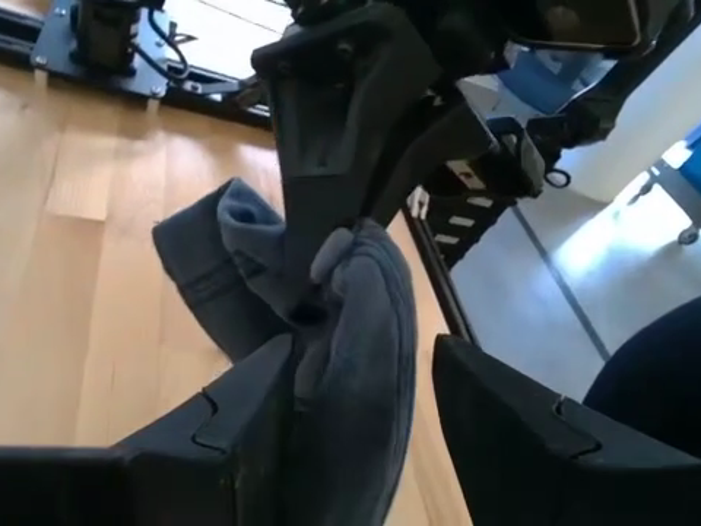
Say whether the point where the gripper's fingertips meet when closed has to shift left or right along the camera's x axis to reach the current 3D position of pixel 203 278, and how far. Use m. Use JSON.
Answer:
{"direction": "left", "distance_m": 0.048}

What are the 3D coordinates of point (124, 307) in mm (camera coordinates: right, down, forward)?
(-167, 33, 337)

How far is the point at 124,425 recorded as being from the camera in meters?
0.282

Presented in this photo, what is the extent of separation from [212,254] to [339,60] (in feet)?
0.230

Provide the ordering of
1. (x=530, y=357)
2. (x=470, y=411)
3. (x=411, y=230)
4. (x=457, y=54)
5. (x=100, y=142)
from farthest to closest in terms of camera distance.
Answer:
1. (x=530, y=357)
2. (x=411, y=230)
3. (x=100, y=142)
4. (x=457, y=54)
5. (x=470, y=411)

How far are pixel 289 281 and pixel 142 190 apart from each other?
13.24 inches

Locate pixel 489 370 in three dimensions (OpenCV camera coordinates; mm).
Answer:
(24, 19, 83)

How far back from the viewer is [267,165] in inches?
21.11

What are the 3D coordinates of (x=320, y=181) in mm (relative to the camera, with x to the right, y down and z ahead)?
(-9, -24, 142)

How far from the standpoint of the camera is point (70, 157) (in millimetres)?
405

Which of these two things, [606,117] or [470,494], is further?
[606,117]

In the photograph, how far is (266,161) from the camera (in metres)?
0.539

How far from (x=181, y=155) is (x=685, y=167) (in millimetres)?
2863

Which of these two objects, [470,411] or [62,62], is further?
[62,62]

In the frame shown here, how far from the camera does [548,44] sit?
0.156 m

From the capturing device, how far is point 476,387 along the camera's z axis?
0.257 ft

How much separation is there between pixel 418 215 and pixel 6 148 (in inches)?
17.70

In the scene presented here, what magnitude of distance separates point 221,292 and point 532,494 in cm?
10.5

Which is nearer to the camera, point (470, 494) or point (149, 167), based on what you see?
point (470, 494)

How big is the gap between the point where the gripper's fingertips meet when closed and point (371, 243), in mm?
31

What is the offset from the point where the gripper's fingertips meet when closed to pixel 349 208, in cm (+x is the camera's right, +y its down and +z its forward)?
(-0.2, -3.6, 2.9)

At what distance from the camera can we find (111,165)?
1.385 ft

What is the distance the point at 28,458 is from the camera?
0.032 metres

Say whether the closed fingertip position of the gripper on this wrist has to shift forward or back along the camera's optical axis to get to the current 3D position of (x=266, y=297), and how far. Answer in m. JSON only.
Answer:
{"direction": "forward", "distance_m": 0.031}

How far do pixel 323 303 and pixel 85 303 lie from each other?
26.4cm

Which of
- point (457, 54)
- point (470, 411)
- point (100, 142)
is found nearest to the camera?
point (470, 411)

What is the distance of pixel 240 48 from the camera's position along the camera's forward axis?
64.8 cm
